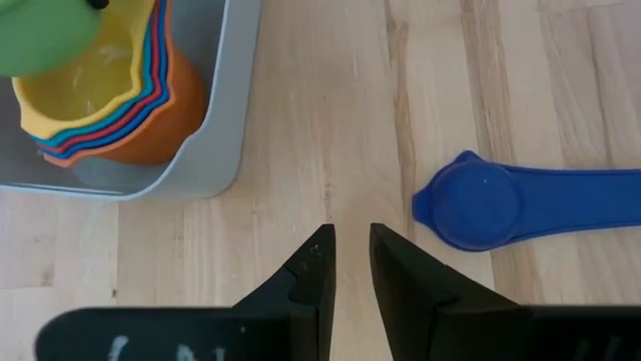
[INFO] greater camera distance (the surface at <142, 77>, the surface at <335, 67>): the surface at <335, 67>
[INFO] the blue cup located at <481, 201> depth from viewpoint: 17 cm
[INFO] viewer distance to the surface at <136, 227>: 21 cm
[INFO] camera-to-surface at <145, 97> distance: 15 cm
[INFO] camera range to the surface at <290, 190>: 20 cm
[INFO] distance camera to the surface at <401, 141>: 20 cm
